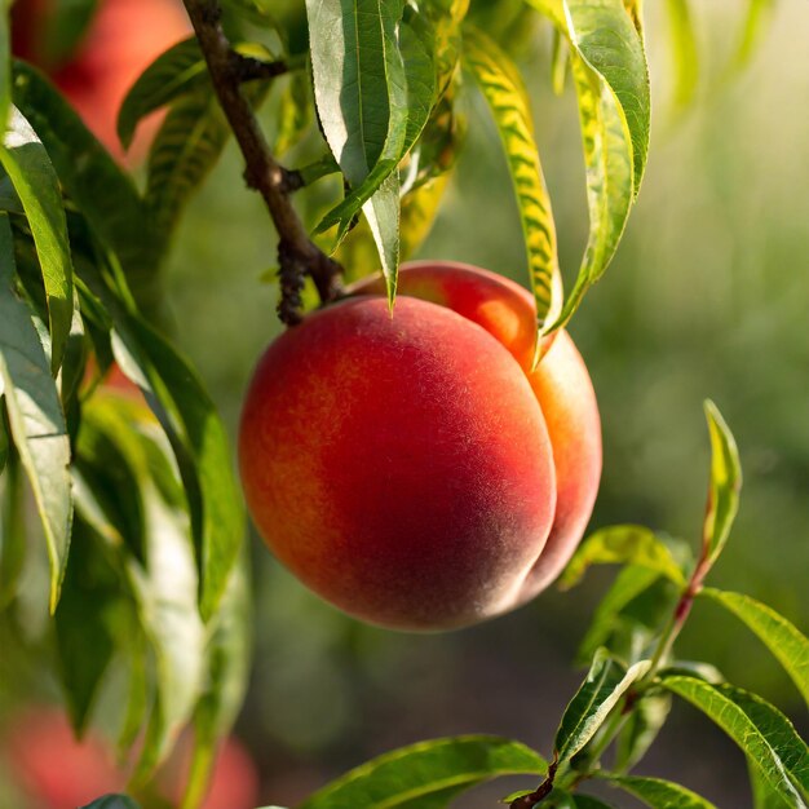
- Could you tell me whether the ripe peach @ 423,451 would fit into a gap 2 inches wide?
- no
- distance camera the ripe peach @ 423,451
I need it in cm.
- It's about 33.2 centimetres away.
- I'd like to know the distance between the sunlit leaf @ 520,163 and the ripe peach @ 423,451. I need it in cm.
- approx 6.5 centimetres
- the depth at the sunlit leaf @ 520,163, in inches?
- The sunlit leaf @ 520,163 sits about 13.9 inches away.
